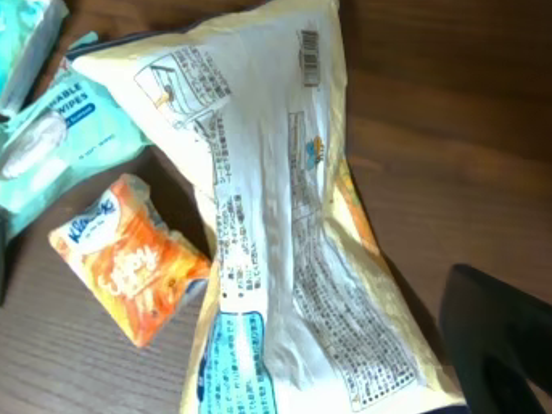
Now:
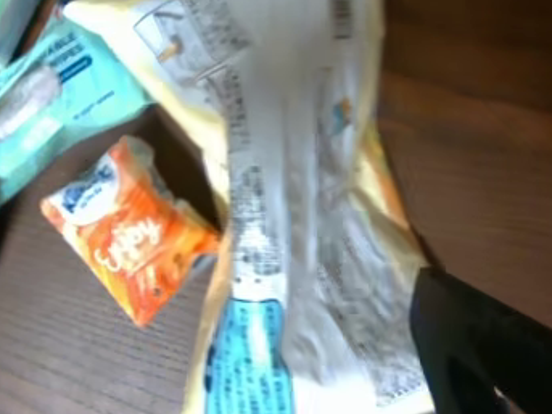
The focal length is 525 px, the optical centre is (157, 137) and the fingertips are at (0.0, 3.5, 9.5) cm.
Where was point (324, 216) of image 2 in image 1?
[300, 241]
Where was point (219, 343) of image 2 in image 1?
[209, 355]
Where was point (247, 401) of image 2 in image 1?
[235, 407]
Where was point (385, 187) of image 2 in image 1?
[356, 217]
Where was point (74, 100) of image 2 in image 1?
[79, 142]
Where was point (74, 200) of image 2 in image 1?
[80, 231]
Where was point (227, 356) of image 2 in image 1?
[216, 366]
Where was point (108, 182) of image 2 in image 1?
[110, 215]
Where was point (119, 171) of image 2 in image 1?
[120, 205]
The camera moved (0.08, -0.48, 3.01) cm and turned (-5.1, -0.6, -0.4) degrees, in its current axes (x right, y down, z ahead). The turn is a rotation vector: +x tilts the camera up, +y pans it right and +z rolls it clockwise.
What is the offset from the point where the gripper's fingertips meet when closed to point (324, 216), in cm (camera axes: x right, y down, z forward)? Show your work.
Match in image 1: (300, 241)
Lens distortion: small
With the camera's turn undone = (300, 241) rotated by (5.1, 0.6, 0.4) degrees = (303, 194)
Disparity in y = 194 − 216 = -22 px
Pixels from centre = 194 − 137 = 57 px
Depth = (focal length × move down − pixels from centre × move ahead) ÷ disparity = (525 × (-0.48) − 57 × 3.01) ÷ (-22) = (-252 − 171.57) ÷ (-22) = -423.57 ÷ (-22) = 19.3 cm
Right of the camera = (x − centre x) × depth ÷ focal length = (324 − 157) × 19.3 ÷ 525 = 6.1 cm
Down from the camera = (y − centre y) × depth ÷ focal length = (216 − 137) × 19.3 ÷ 525 = 2.9 cm
From the fingertips = (right, down, depth) − fingertips = (6.1, 2.9, 19.3) − (0.0, 3.5, 9.5) = (6.1, -0.6, 9.8) cm
Is that point where the fingertips would close? no
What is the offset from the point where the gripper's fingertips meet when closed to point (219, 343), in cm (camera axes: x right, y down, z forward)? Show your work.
Match in image 1: (209, 355)
Lens distortion: small
With the camera's turn undone = (209, 355) rotated by (5.1, 0.6, 0.4) degrees = (211, 303)
Disparity in y = 303 − 343 = -40 px
Pixels from centre = 303 − 137 = 166 px
Depth = (focal length × move down − pixels from centre × move ahead) ÷ disparity = (525 × (-0.48) − 166 × 3.01) ÷ (-40) = (-252 − 499.66) ÷ (-40) = -751.66 ÷ (-40) = 18.8 cm
Right of the camera = (x − centre x) × depth ÷ focal length = (219 − 157) × 18.8 ÷ 525 = 2.2 cm
Down from the camera = (y − centre y) × depth ÷ focal length = (343 − 137) × 18.8 ÷ 525 = 7.4 cm
From the fingertips = (right, down, depth) − fingertips = (2.2, 7.4, 18.8) − (0.0, 3.5, 9.5) = (2.2, 3.9, 9.3) cm
Is that point where the fingertips would close? no
